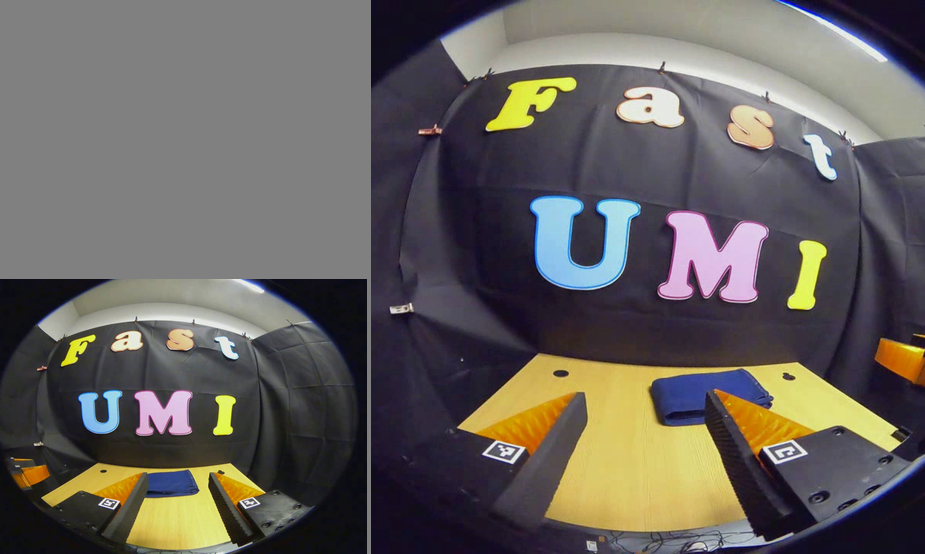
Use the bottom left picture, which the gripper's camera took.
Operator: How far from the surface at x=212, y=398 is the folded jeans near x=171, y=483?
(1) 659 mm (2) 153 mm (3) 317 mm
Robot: (1) 659 mm
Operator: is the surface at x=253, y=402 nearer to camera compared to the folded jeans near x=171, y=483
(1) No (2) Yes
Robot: (1) No
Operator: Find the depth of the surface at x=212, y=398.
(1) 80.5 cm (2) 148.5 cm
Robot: (1) 80.5 cm
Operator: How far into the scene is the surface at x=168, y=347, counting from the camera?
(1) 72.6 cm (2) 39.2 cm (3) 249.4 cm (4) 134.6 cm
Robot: (1) 72.6 cm
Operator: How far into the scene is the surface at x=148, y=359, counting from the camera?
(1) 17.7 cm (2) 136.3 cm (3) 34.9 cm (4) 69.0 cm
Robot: (4) 69.0 cm
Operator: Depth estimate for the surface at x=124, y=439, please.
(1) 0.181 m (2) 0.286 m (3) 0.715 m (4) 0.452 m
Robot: (3) 0.715 m
